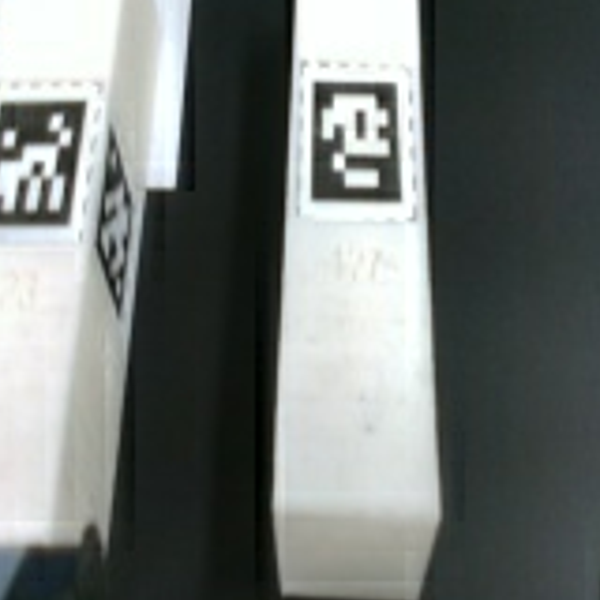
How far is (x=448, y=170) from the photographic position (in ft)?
0.556

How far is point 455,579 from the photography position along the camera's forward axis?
0.135 metres

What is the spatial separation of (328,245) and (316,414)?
2.2cm

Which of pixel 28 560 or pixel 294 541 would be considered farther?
pixel 294 541

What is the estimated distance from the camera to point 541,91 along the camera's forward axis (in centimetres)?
17.8

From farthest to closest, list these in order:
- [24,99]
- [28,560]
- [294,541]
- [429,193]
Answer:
[429,193]
[24,99]
[294,541]
[28,560]

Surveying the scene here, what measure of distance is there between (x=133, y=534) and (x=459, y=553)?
0.248 ft

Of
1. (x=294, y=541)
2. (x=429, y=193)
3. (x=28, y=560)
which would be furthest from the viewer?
(x=429, y=193)

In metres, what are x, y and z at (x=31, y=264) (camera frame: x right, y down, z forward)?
(-0.056, -0.004, 0.126)

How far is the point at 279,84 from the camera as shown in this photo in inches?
7.11

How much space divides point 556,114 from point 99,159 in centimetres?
12.9

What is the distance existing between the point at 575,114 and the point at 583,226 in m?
0.024

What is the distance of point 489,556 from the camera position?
5.37 inches

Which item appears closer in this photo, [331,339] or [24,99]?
[331,339]

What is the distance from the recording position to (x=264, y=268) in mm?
161

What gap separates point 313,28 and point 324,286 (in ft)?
0.142

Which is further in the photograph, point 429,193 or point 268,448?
point 429,193

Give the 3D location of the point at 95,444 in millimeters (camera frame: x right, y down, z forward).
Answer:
(-45, 18, 132)

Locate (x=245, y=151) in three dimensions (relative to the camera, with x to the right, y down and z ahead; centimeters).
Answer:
(-1.6, -2.4, 17.3)

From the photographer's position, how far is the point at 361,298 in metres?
0.122

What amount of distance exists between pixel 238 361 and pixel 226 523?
2.4cm

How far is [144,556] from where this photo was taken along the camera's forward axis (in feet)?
0.454

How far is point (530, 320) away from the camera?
0.154 m
